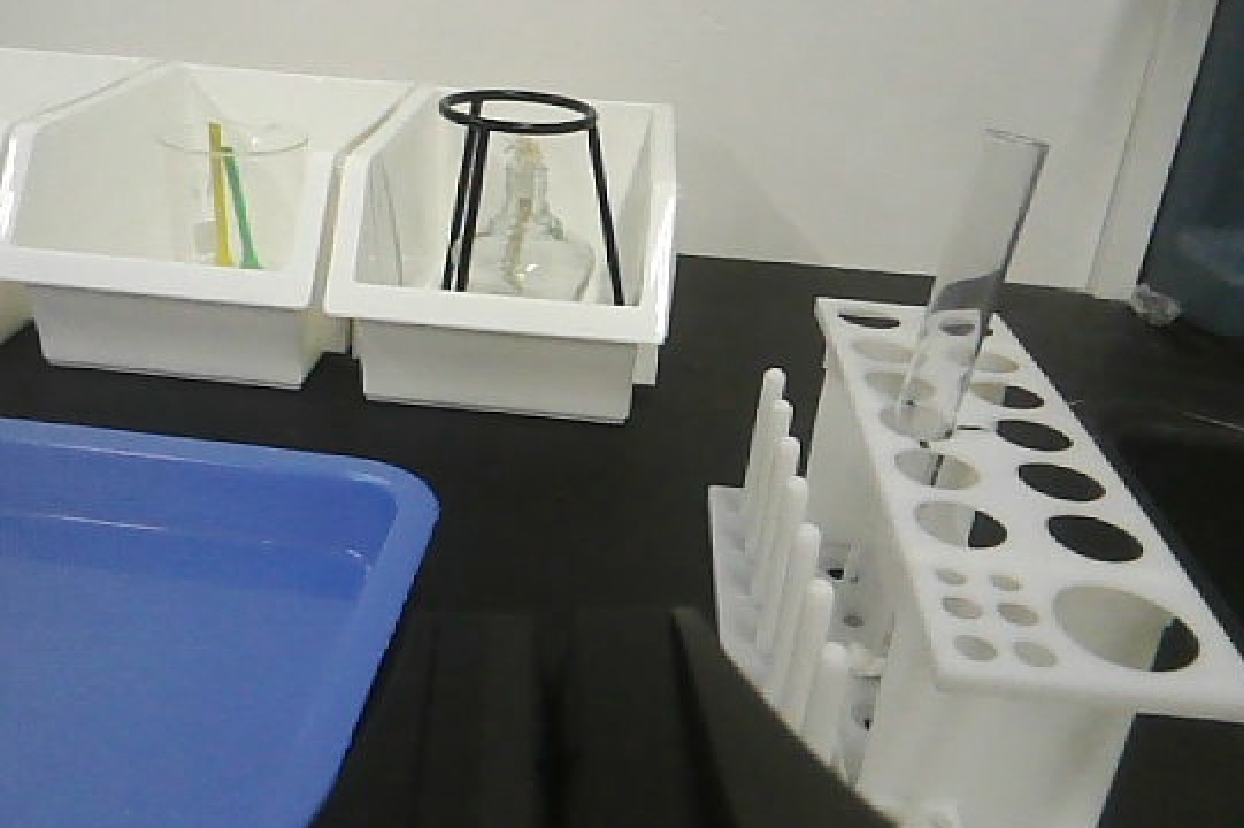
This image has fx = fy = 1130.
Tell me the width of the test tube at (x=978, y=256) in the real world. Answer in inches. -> 0.7
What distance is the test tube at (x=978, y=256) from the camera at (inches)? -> 13.0
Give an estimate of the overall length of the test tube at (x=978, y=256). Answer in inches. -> 3.6
